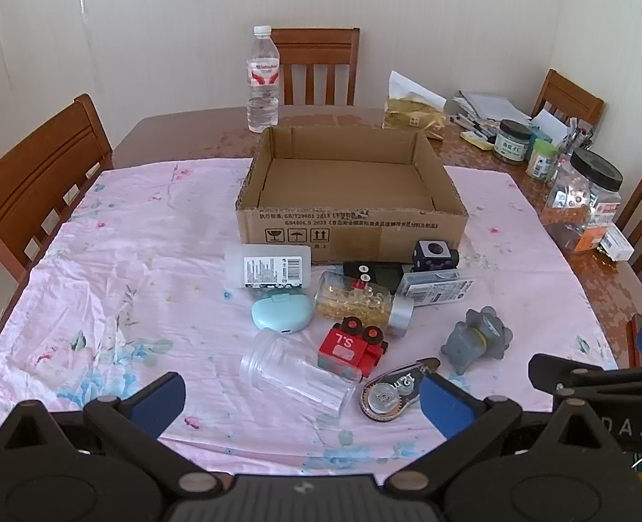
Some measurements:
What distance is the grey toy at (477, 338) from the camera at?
It's roughly 30.0 centimetres from the lens.
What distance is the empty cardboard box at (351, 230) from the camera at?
It's roughly 37.8 centimetres from the lens.
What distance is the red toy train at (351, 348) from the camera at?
It's roughly 30.2 centimetres from the lens.
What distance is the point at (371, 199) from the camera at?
It's roughly 49.1 centimetres from the lens.
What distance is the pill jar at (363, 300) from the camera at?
It's roughly 32.5 centimetres from the lens.
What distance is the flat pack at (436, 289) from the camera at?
It's roughly 34.6 centimetres from the lens.
